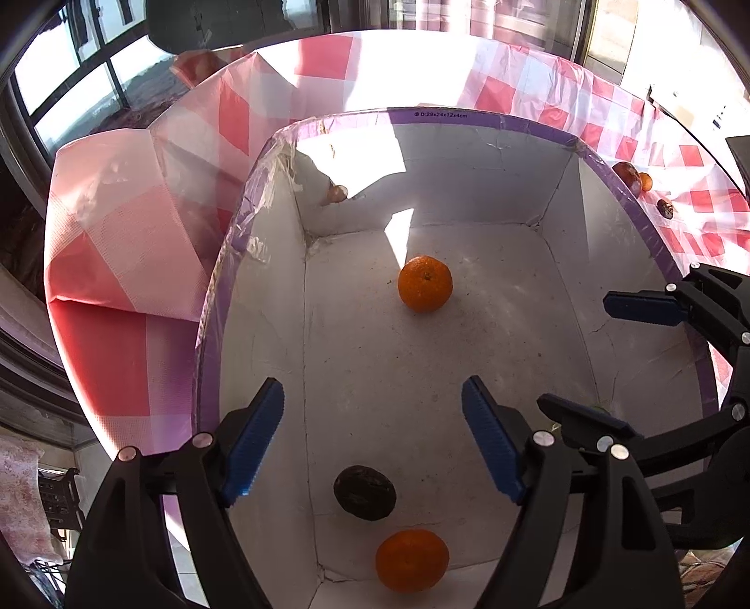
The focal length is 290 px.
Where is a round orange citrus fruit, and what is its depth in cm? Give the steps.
Location: (425, 282)
Edge pixels: (408, 306), (441, 261)
Size in pixels = sqrt((441 - 408)^2 + (306 - 261)^2) = 56 px
True size ≈ 4.2 cm
Distance from the camera = focal length * true size / size in pixels = 290 * 4.2 / 56 = 21.8 cm
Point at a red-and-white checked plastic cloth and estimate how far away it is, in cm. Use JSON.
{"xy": [141, 206], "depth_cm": 7.6}
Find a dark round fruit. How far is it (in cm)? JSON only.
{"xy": [363, 491], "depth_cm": 14.7}
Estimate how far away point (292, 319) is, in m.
0.20
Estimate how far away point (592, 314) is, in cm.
19.8
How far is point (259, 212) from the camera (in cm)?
14.3
